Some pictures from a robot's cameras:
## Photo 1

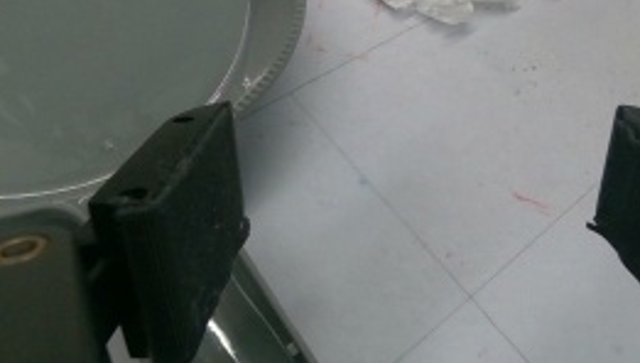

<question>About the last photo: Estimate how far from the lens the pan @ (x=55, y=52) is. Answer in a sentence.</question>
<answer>The depth is 19.0 centimeters.</answer>
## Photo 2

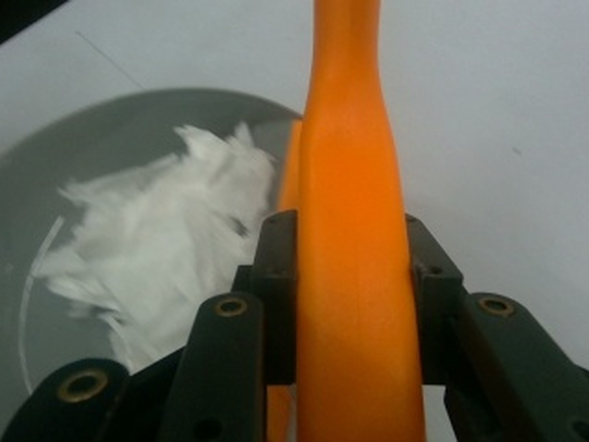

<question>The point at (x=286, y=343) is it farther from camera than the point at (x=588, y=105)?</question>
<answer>no</answer>
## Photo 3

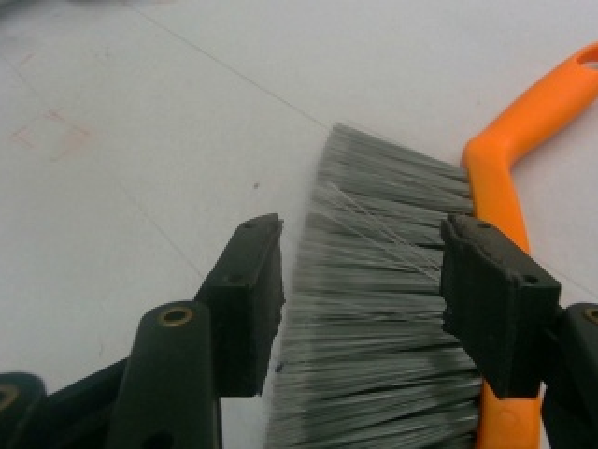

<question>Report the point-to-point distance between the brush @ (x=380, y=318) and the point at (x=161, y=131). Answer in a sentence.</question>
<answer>It's about 15.2 centimeters.</answer>
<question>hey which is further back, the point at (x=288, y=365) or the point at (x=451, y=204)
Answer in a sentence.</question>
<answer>I'd go with the point at (x=451, y=204).</answer>
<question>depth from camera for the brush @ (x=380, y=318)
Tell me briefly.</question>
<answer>Looks like 14.7 centimeters.</answer>
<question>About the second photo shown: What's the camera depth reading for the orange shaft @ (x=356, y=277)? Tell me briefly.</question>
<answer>About 7.7 centimeters from the camera.</answer>
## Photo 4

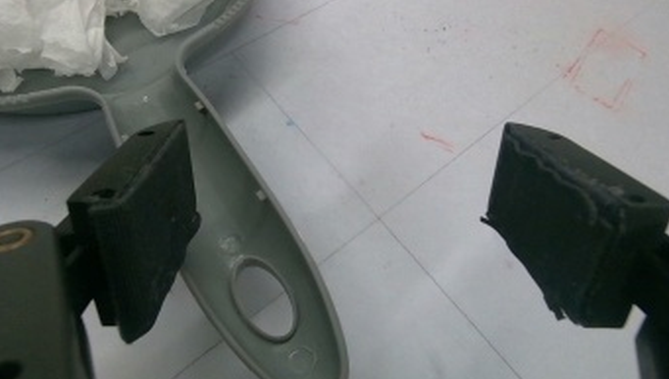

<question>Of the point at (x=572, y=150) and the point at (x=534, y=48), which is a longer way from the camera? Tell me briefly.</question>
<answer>The point at (x=534, y=48), by depth.</answer>
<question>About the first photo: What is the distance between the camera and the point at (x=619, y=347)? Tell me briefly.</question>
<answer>Estimated at 14.6 centimeters.</answer>
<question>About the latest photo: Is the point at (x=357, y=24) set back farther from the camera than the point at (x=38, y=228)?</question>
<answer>yes</answer>
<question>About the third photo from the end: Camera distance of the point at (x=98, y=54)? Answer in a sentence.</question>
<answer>It's 27.7 centimeters away.</answer>
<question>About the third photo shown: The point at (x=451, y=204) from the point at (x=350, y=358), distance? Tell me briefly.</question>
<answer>approx 7.5 centimeters</answer>
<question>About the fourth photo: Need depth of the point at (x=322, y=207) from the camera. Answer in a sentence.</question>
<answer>It's 14.7 centimeters away.</answer>
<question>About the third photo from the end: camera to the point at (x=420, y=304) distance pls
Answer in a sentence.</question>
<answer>That's 7.6 centimeters.</answer>
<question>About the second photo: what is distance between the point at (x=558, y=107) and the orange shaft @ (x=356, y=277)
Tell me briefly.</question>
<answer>Around 15.6 centimeters.</answer>
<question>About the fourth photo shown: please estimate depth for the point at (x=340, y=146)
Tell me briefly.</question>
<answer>15.9 centimeters.</answer>
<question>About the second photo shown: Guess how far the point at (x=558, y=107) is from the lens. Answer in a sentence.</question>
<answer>Its depth is about 17.4 centimeters.</answer>
